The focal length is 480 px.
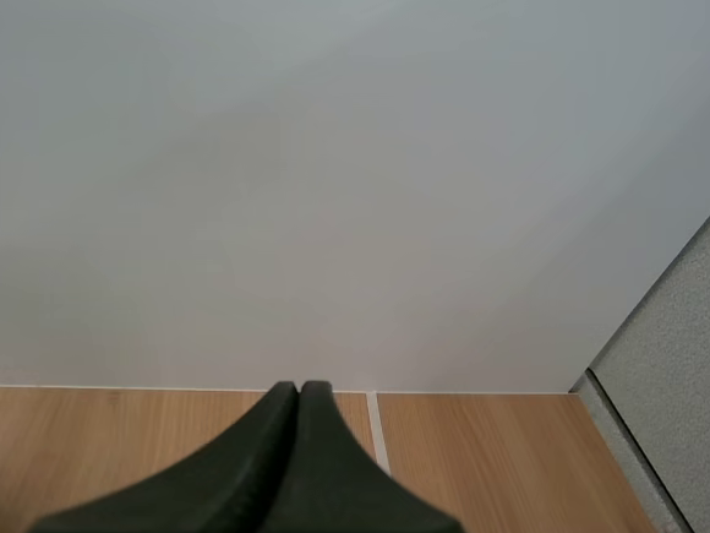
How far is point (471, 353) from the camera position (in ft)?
1.71

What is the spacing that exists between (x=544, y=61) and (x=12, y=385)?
563 mm

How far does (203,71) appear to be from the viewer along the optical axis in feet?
0.96

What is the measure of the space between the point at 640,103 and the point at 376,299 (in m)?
0.26

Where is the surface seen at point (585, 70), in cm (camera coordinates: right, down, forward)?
(15.4, -13.1, 31.6)

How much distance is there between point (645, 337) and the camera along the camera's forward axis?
1.625 ft

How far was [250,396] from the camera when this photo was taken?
51.6cm

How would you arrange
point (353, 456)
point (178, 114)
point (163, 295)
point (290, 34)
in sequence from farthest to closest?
1. point (163, 295)
2. point (178, 114)
3. point (290, 34)
4. point (353, 456)

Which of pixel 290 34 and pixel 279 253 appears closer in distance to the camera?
pixel 290 34

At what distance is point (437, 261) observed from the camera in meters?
0.42

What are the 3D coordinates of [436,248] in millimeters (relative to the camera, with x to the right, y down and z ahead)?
(70, -16, 411)

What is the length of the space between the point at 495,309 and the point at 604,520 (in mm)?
238

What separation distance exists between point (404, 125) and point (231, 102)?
4.59 inches

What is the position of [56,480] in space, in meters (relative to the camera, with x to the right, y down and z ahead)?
(-0.263, 0.189, 0.413)

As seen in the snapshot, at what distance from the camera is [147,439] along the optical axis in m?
0.46

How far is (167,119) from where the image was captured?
311 mm

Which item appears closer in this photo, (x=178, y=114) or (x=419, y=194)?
(x=178, y=114)

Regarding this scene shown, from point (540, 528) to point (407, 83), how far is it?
42.3 centimetres

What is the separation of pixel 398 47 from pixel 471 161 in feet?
0.34

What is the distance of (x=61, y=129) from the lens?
308mm

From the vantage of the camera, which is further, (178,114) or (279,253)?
(279,253)

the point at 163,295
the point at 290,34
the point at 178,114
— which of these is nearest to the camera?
the point at 290,34

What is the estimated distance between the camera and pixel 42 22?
26.6cm
